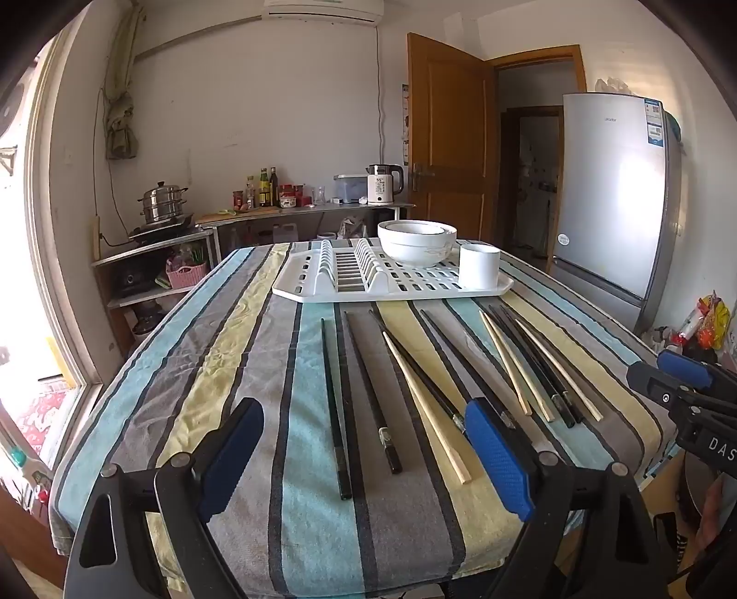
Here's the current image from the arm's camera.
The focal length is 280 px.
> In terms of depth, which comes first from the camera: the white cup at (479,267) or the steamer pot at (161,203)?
white cup
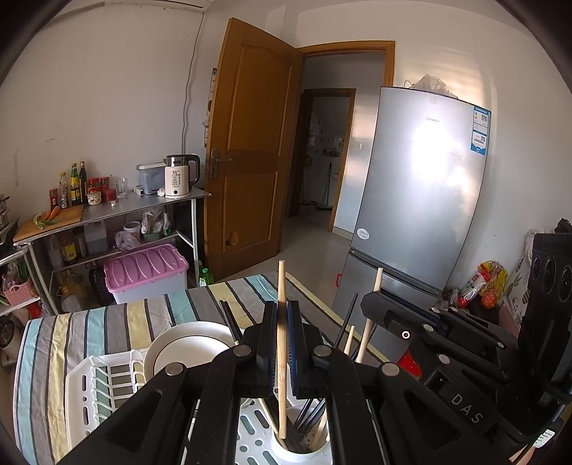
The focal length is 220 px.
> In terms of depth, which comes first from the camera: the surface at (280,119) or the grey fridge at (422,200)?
grey fridge at (422,200)
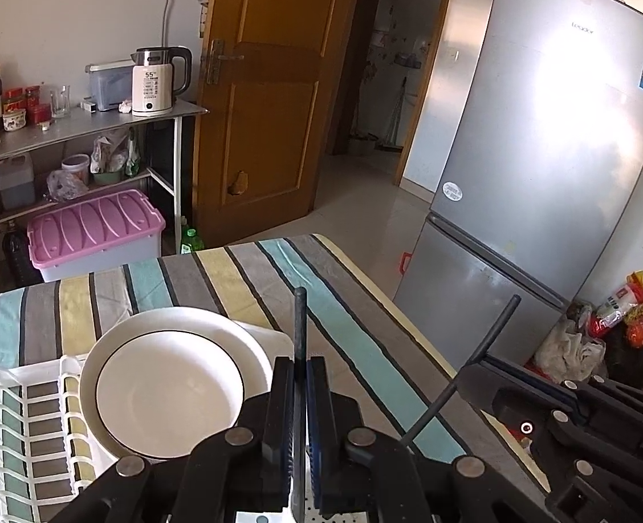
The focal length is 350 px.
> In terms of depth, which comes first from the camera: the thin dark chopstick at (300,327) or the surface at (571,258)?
thin dark chopstick at (300,327)
